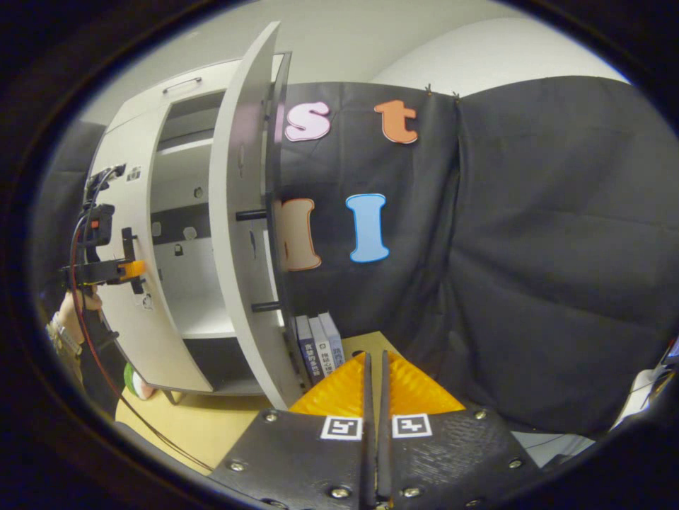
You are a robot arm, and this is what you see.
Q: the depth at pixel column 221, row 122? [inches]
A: 5.8 inches
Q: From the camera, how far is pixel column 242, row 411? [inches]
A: 22.5 inches
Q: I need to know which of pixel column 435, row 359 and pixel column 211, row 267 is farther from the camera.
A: pixel column 435, row 359
